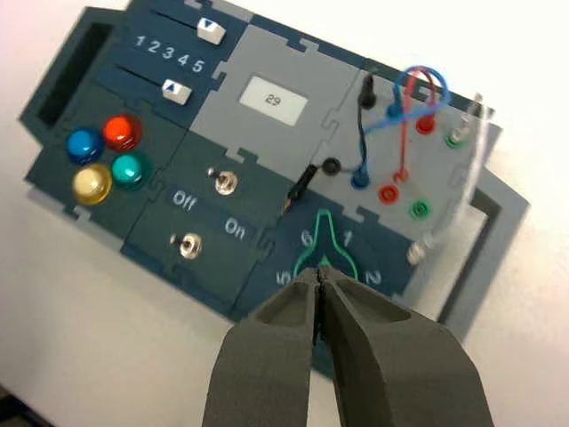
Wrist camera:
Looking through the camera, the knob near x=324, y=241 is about 26.5cm away.
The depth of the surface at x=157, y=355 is 36.3cm.
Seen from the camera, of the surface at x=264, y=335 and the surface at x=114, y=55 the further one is the surface at x=114, y=55.
